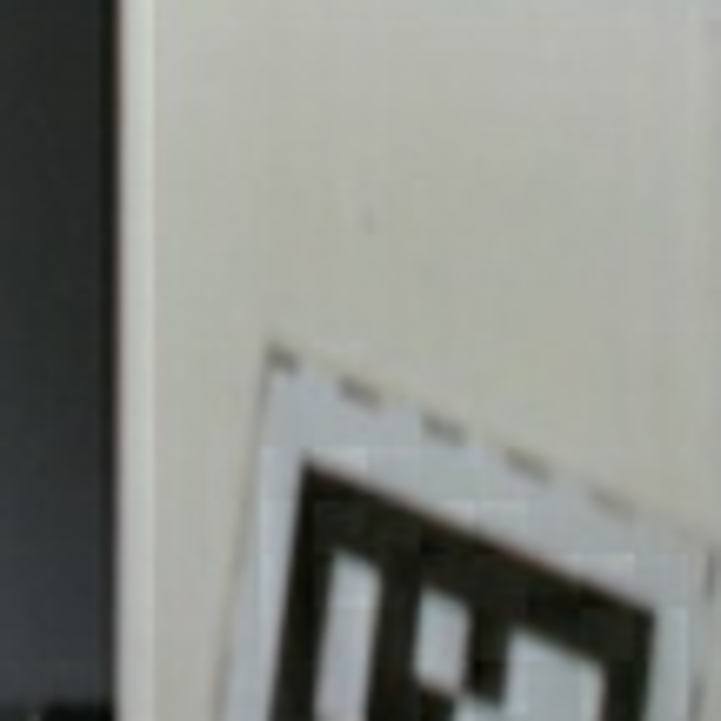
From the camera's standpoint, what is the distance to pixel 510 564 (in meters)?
0.057

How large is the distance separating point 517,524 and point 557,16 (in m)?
0.016

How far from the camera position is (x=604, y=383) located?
2.26 inches

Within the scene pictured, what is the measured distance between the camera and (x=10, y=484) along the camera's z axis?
10.6cm

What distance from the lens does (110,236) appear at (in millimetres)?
101

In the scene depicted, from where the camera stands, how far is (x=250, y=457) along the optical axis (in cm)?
5.6

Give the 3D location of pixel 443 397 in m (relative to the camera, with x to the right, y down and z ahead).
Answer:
(0.004, 0.001, 0.057)

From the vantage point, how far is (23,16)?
9.7 cm

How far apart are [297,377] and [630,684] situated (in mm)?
20

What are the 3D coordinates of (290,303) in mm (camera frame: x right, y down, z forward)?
(-4, -2, 56)

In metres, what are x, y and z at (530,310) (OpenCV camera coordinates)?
(0.009, -0.002, 0.057)

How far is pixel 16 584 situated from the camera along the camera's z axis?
109mm

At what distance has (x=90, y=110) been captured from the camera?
98mm

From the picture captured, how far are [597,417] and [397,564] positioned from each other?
12mm

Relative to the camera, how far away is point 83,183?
0.327ft
